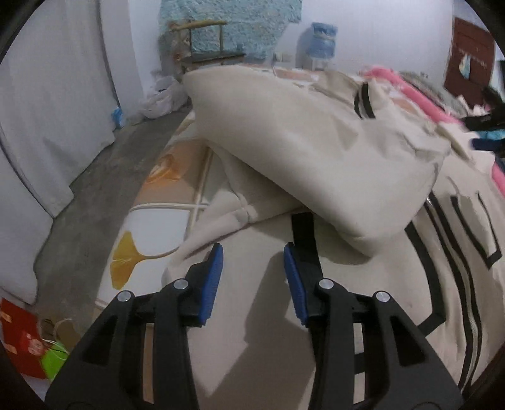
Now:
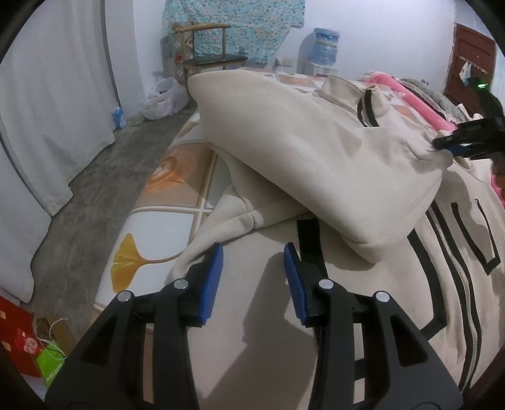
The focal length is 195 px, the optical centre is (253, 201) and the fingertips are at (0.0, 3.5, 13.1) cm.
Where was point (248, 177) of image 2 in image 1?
[243, 172]
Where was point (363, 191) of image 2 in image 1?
[358, 184]
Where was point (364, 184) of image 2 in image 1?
[360, 177]
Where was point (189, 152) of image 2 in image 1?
[185, 149]
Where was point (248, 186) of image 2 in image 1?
[243, 181]
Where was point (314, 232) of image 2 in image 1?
[308, 227]
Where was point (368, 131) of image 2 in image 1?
[365, 123]
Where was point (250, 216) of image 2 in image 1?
[245, 211]
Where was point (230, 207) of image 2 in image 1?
[225, 202]
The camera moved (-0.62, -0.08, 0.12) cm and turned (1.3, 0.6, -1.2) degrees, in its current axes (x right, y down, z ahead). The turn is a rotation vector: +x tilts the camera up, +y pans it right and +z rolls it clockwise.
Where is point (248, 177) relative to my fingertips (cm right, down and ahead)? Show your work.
Same point in image 1: (243, 172)
Lens distortion: small
Without the rotation = (243, 172) rotated by (-1.3, -0.6, 1.2) degrees = (242, 176)
Parallax in x = 242 - 248 = -6 px, too small to triangulate
Estimated depth ≈ 14.9 cm
Right of the camera = (x - centre x) × depth / focal length = (248 - 253) × 14.9 / 195 = -0.4 cm
Down from the camera = (y - centre y) × depth / focal length = (177 - 201) × 14.9 / 195 = -1.8 cm
Offset = (right, down, depth) - fingertips = (-0.4, -1.8, 14.9) - (0.0, 3.5, 13.1) = (-0.4, -5.3, 1.8) cm
Between the fingers? no
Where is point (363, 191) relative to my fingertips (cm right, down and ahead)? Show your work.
Same point in image 1: (358, 184)
Lens distortion: too large to triangulate
Estimated depth ≈ 14.5 cm
Right of the camera ≈ 9.2 cm
Down from the camera ≈ -0.8 cm
Offset = (right, down, depth) - fingertips = (9.2, -0.8, 14.5) - (0.0, 3.5, 13.1) = (9.2, -4.3, 1.4) cm
Between the fingers? no
